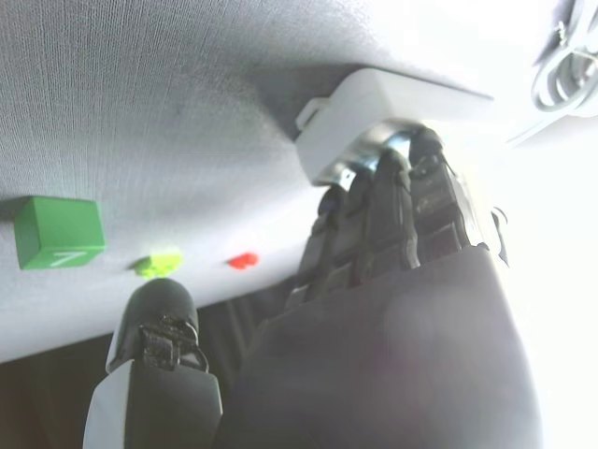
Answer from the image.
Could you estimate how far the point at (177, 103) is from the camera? ~0.132 m
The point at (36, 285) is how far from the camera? ~0.239 m
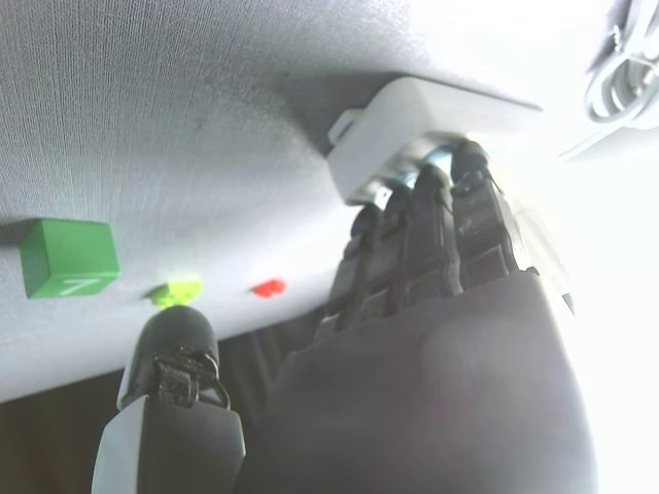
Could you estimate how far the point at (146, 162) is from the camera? ~0.144 m
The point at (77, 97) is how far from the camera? ~0.104 m
